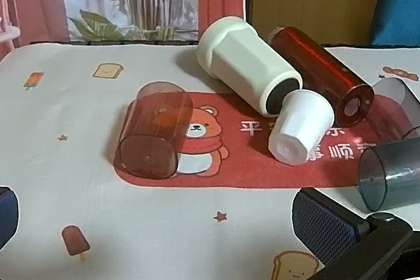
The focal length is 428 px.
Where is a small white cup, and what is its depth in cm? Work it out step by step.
Location: (298, 126)
Opposite edges: (287, 164), (316, 92)
Apparent size = √((316 - 287)² + (164 - 92)²) = 78 px
Physical size ≈ 8.6 cm
Depth = focal length × physical size / apparent size = 428 × 8.6 / 78 = 47.2 cm
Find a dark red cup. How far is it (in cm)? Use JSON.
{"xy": [324, 69], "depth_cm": 52.4}
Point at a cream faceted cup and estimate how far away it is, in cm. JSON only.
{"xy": [247, 63], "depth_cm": 51.8}
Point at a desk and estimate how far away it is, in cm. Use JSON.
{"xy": [47, 206], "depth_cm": 41.8}
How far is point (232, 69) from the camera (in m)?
0.534
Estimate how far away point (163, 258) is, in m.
0.360
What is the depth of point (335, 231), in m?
0.105
